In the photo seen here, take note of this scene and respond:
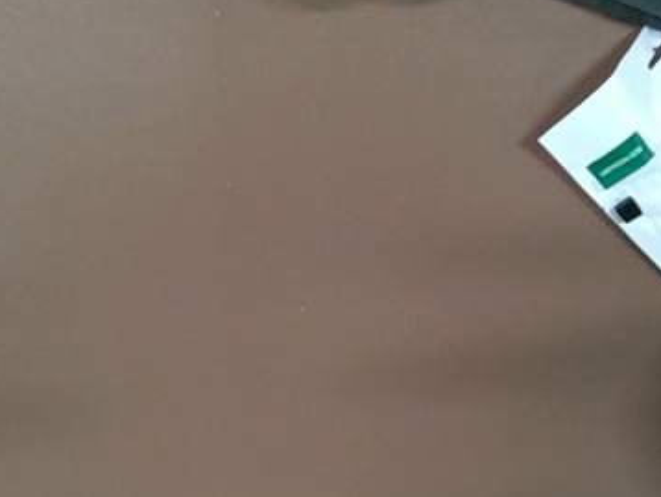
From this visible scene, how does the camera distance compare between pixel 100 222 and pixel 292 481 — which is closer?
pixel 100 222

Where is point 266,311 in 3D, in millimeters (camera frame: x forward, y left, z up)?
(534, 48, -48)

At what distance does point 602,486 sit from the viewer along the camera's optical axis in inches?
22.78

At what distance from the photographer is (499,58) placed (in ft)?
1.660

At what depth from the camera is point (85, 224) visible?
1.688 feet

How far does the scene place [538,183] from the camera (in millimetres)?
525

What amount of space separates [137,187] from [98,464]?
0.734ft

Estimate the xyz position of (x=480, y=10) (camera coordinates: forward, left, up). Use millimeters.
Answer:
(500, -101, 159)

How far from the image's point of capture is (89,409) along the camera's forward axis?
0.543 meters

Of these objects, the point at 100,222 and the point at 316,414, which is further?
the point at 316,414

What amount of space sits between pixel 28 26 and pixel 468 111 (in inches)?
11.92

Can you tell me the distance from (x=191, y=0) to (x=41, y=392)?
0.307 meters

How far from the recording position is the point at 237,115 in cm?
50.5

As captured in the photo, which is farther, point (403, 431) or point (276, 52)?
point (403, 431)

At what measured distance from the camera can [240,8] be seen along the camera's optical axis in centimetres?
49.1

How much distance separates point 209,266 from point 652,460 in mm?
392

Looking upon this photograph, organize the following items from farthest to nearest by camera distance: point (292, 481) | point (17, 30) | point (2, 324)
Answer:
point (292, 481) → point (2, 324) → point (17, 30)

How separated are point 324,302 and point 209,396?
11.6 centimetres

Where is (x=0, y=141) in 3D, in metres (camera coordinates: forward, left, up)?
(0.500, 0.229, 0.074)

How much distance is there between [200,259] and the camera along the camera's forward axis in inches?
20.63

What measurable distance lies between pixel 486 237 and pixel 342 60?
16.3 cm

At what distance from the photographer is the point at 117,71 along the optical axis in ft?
1.624

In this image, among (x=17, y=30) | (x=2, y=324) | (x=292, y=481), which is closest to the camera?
(x=17, y=30)
